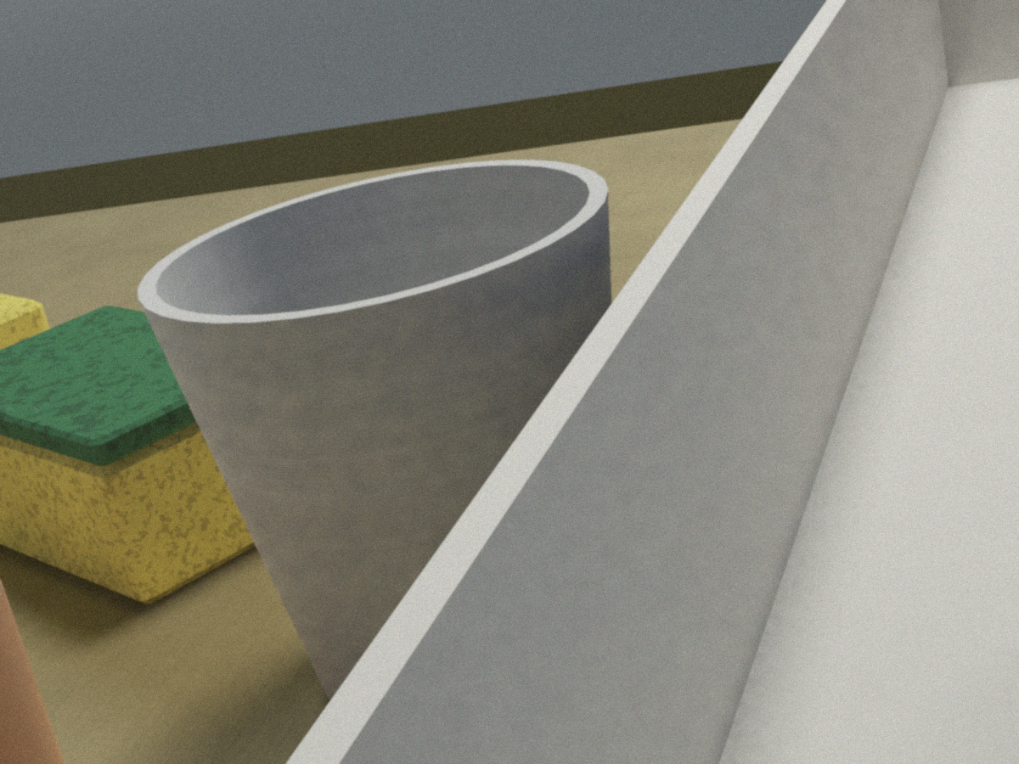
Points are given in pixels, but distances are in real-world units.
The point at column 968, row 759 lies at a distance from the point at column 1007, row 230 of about 23.8 cm.
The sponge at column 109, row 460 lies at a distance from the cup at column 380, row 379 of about 10.9 cm.
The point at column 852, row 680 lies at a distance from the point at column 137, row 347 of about 19.3 cm.
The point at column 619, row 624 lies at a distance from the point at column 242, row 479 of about 8.3 cm.
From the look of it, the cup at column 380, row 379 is 25.4 cm from the camera.
